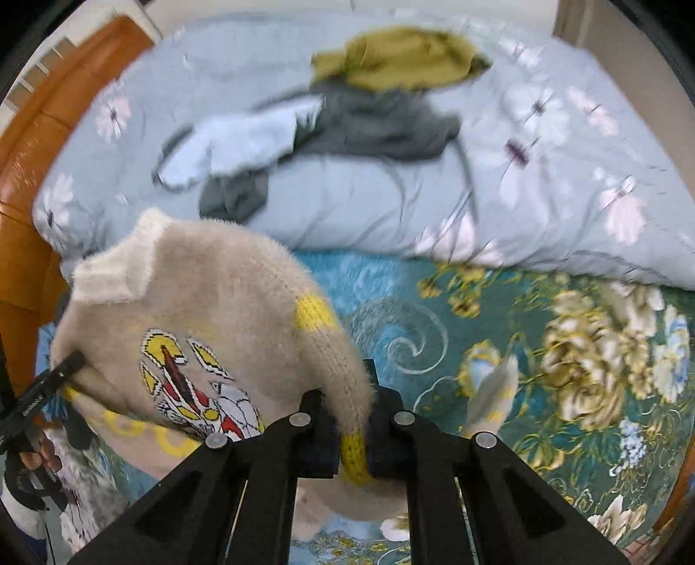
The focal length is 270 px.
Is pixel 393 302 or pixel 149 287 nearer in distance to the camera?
pixel 149 287

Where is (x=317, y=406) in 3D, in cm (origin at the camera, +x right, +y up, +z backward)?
(-0.9, -3.6, -8.2)

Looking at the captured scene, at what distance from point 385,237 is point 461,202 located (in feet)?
0.376

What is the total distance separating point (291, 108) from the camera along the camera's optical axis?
1.215 feet

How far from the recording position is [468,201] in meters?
0.313

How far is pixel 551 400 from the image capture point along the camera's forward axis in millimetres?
262

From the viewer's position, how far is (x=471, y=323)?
0.321m

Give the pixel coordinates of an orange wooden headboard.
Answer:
[47, 130]

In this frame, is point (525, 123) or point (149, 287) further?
point (525, 123)

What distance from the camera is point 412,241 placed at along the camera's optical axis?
0.337 meters

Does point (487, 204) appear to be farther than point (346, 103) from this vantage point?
No

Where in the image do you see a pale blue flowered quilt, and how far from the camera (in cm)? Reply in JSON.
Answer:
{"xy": [542, 165], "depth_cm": 28.3}

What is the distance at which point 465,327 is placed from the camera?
12.64 inches

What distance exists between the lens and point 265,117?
1.219 feet

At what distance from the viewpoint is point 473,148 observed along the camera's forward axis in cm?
31.1

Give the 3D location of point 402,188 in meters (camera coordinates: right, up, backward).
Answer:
(0.078, 0.147, -0.337)

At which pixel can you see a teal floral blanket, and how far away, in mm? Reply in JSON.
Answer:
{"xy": [542, 347], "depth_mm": 286}

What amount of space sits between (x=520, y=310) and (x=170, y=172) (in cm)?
70.5

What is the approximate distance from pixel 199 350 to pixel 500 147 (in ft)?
1.461

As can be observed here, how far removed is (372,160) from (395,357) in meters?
0.283
